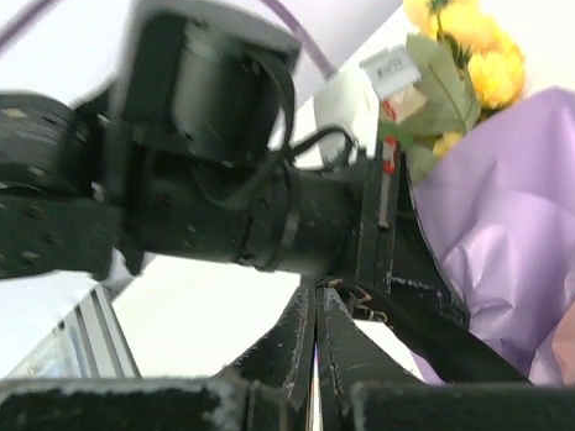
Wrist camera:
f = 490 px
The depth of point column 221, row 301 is 51.3 centimetres.
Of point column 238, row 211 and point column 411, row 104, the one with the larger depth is point column 411, row 104.
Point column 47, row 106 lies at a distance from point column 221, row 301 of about 32.8 centimetres.
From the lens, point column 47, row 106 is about 21.7 centimetres away.
